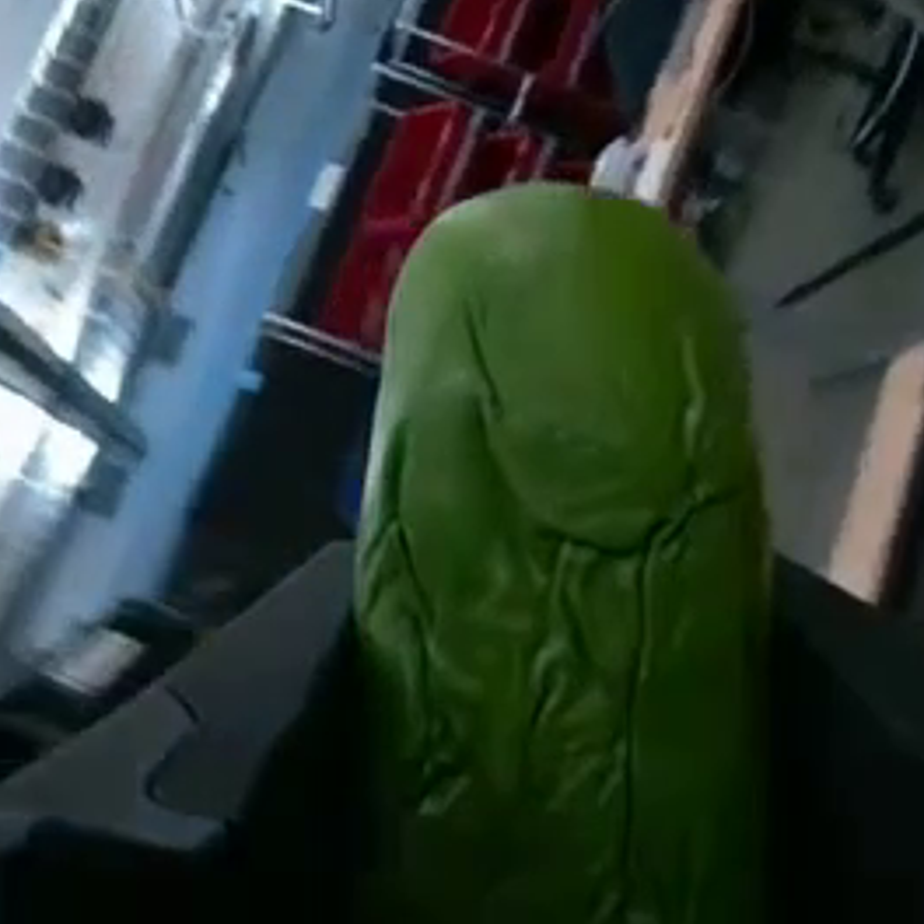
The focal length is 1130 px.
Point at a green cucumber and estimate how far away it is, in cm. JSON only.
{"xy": [565, 624], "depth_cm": 8.1}
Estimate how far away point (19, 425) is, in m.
4.42
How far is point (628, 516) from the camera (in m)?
0.08
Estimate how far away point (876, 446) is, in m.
0.86
